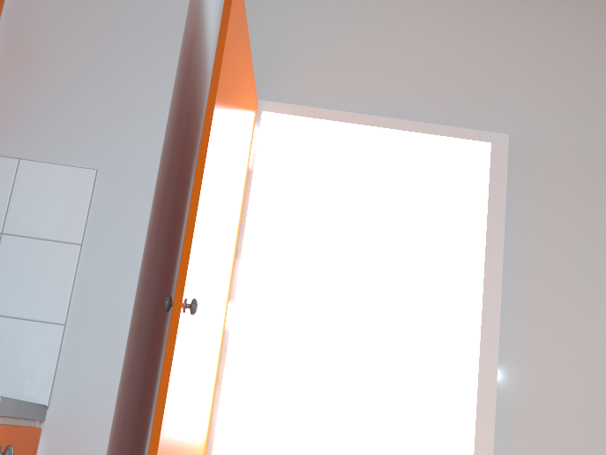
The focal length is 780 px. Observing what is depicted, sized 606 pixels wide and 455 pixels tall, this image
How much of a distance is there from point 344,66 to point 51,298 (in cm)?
162

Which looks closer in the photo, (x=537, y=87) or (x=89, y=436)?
(x=89, y=436)

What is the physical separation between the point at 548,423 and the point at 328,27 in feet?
5.35

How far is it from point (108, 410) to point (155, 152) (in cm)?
61

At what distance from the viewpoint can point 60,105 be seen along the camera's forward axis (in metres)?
1.87

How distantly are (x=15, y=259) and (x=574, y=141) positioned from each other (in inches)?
82.7

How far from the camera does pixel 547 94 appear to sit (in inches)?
119

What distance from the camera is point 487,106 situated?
9.77 feet

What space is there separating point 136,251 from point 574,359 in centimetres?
168

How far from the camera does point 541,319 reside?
9.12 ft

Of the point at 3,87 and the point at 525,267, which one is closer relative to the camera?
the point at 3,87

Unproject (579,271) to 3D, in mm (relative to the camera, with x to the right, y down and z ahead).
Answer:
(980, 156, 2838)

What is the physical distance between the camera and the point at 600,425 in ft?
8.86

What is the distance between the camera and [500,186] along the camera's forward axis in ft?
9.40

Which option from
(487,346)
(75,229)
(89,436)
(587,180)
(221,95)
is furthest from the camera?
(587,180)

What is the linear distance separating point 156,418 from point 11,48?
3.19ft

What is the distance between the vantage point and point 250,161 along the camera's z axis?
2808 millimetres

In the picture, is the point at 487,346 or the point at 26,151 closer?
the point at 26,151

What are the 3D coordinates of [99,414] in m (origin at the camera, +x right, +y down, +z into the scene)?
(-0.44, 0.41, 1.69)

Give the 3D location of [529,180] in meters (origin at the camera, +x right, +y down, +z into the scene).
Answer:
(0.83, -0.17, 2.91)

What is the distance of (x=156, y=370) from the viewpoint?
241cm

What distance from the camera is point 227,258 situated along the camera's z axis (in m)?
2.47

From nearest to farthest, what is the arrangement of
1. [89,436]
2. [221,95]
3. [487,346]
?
[89,436], [221,95], [487,346]
